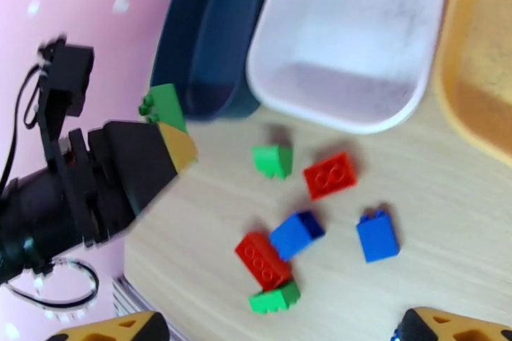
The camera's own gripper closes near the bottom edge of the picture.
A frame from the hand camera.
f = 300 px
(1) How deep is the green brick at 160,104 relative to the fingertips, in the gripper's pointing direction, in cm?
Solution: 15.2 centimetres
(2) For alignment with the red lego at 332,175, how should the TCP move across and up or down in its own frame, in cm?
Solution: 4.5 centimetres to the right and 3.4 centimetres down
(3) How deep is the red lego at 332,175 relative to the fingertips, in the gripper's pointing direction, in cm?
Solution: 18.6 centimetres
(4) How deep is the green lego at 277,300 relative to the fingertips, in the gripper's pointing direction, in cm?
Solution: 15.0 centimetres
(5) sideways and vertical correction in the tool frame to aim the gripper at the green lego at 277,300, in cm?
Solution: 0.6 centimetres to the left and 16.0 centimetres down
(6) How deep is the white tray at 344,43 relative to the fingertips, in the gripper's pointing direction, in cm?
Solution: 25.4 centimetres
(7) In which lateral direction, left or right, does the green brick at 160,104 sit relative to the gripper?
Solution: Left
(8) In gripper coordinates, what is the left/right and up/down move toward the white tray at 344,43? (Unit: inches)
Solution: 2.5 inches to the right and 3.3 inches up
